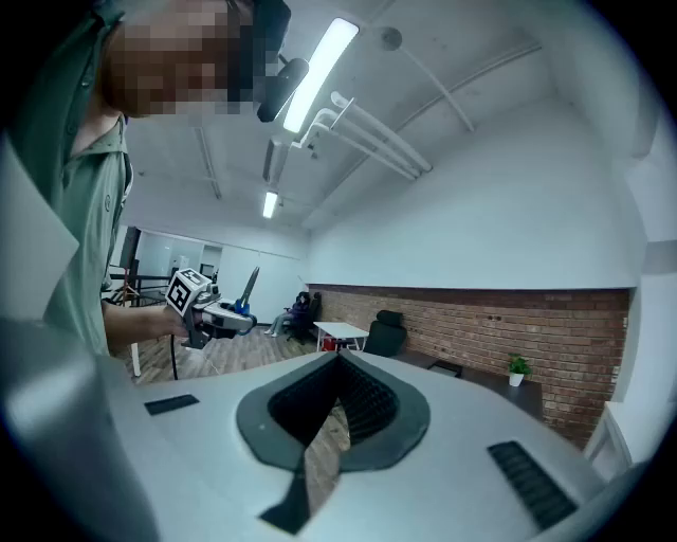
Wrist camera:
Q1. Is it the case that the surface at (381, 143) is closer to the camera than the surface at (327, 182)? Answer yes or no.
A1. yes

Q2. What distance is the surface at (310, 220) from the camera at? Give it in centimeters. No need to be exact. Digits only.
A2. 396

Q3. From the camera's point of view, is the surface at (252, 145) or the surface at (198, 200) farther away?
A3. surface at (198, 200)

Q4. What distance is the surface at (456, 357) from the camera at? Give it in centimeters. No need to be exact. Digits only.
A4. 109

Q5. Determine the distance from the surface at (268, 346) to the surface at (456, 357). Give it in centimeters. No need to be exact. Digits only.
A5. 295

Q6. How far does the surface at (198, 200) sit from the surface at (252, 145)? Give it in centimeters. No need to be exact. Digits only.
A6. 264

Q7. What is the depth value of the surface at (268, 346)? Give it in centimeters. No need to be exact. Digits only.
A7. 271

